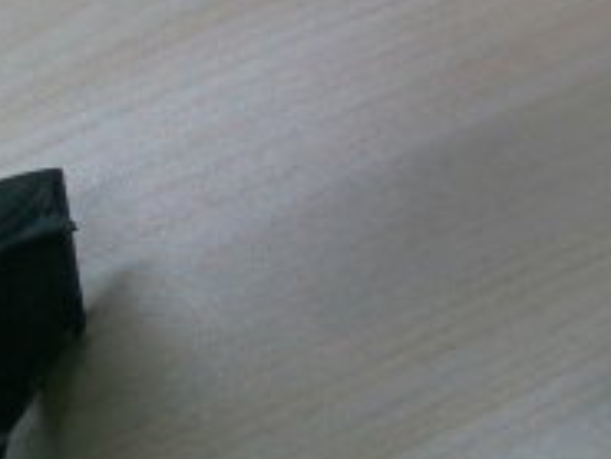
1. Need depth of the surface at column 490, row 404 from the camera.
The camera is 9.2 cm from the surface at column 490, row 404.
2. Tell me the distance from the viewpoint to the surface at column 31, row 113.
Roughly 11.2 cm from the viewpoint.
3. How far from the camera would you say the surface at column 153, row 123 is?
I'd estimate 11.0 cm.
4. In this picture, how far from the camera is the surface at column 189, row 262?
Somewhere near 10.2 cm.
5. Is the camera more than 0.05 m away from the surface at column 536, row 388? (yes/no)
yes
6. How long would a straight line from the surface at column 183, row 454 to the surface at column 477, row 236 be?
Roughly 4.8 cm.
